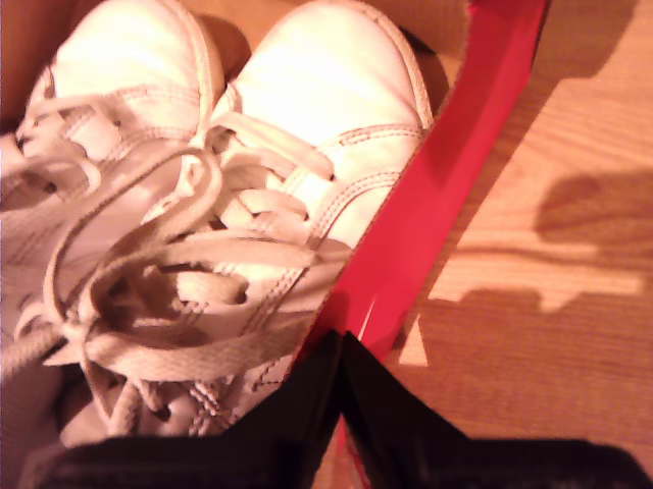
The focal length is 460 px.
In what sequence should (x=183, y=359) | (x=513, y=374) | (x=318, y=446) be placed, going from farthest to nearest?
(x=513, y=374) > (x=183, y=359) > (x=318, y=446)

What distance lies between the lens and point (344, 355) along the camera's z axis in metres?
0.114

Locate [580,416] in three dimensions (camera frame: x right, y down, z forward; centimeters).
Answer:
(9.3, 6.5, 17.5)

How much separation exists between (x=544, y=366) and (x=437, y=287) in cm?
5.0

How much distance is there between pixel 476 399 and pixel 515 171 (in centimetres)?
9.7

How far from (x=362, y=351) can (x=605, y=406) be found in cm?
11.6

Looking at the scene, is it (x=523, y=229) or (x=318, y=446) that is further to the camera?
(x=523, y=229)

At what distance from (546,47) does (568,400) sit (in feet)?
0.497

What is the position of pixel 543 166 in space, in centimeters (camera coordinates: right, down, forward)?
(8.9, -3.3, 19.8)

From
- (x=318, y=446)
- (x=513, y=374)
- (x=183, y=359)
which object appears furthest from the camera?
(x=513, y=374)

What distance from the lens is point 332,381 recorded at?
0.337 feet

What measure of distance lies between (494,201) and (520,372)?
0.233ft

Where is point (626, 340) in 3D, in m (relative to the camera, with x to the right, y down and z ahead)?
(0.111, 0.037, 0.176)

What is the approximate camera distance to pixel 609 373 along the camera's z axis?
17.5cm

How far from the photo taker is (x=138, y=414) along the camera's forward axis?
0.154 m

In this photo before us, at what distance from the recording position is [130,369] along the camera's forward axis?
142mm

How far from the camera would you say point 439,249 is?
7.65 inches

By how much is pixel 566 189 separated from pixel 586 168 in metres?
0.012

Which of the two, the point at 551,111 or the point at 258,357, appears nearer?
the point at 258,357

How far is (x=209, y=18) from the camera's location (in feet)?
0.834

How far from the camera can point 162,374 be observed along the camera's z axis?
140 mm

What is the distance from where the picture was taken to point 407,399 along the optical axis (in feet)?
0.301

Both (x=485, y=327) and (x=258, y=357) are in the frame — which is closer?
(x=258, y=357)
